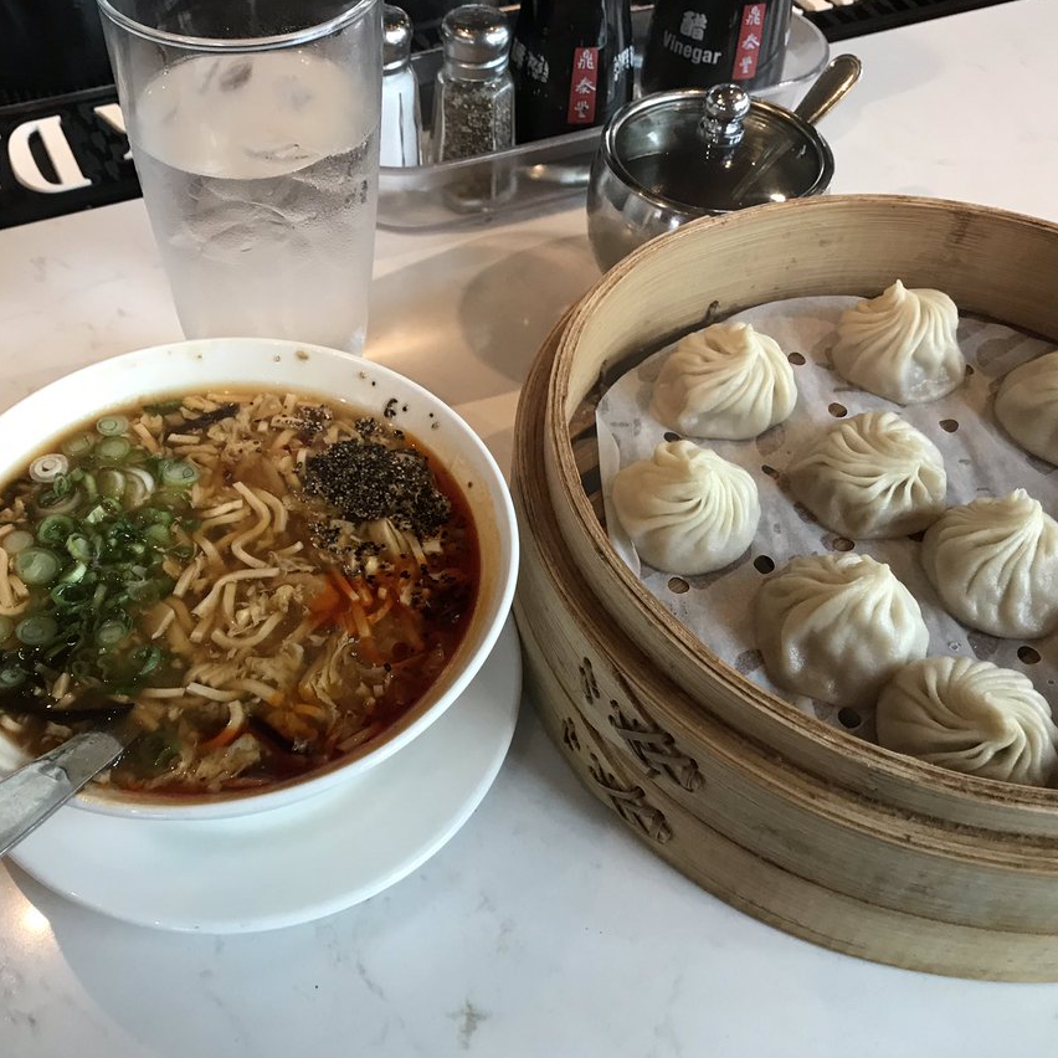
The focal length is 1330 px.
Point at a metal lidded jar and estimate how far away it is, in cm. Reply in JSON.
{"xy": [697, 164], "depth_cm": 50.1}
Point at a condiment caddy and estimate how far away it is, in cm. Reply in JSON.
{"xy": [539, 158], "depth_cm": 54.6}
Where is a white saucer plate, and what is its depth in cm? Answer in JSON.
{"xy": [286, 838], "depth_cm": 34.6}
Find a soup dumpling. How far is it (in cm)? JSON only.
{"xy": [970, 719], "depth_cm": 35.9}
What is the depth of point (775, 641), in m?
0.390
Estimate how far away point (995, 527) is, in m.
0.401
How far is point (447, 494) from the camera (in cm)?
39.0
